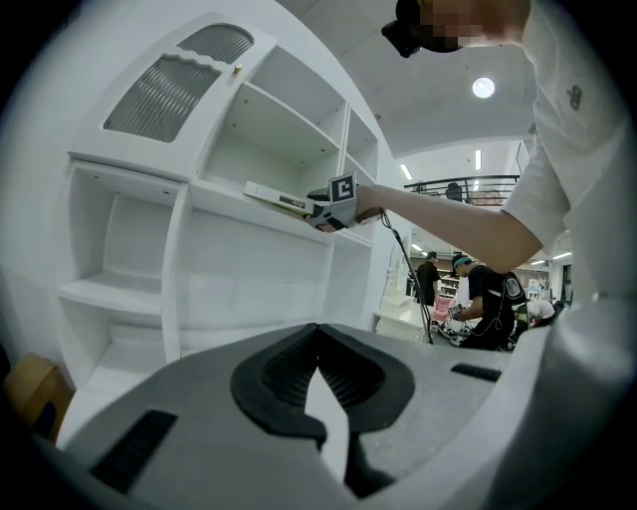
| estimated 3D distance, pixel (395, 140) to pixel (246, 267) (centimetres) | 507.6 |
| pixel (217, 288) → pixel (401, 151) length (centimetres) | 507.4 |
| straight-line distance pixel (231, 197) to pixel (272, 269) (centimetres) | 37.4 |
